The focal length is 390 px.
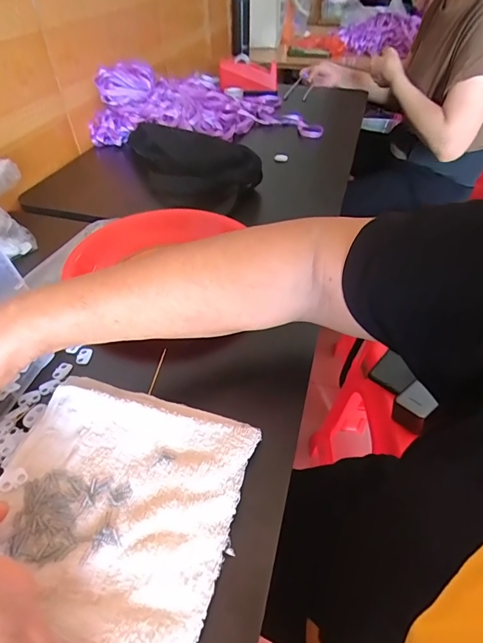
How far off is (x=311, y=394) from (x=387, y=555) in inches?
33.55

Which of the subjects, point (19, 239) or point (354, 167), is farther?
point (354, 167)

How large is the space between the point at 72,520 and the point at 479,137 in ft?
4.03

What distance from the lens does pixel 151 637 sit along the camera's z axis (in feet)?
0.70

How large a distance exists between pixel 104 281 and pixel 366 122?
2466 mm

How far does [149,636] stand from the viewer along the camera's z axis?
0.21 m

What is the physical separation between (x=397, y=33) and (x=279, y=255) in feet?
4.80

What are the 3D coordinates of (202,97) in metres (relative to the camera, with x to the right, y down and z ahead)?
(-0.074, -0.431, 0.753)

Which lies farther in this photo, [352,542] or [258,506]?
[352,542]

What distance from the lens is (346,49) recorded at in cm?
128.1

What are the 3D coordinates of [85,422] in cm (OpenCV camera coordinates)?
(-12.7, 8.2, 31.7)

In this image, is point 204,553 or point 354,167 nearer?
point 204,553

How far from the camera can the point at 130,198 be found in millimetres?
840

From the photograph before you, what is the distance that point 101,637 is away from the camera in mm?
212

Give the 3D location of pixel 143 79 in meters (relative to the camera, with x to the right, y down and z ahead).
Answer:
(-0.188, -0.466, 0.754)

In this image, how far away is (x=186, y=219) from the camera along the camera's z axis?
20.40 inches

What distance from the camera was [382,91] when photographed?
3.456 feet

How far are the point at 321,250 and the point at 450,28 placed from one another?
107.9 cm

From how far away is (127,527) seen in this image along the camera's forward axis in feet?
0.83

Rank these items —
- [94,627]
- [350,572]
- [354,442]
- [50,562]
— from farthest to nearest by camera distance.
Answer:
[354,442], [350,572], [50,562], [94,627]

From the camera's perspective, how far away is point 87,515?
0.861 feet

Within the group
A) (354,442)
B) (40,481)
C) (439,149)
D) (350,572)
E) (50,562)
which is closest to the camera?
(50,562)

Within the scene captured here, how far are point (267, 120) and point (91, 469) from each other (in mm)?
778
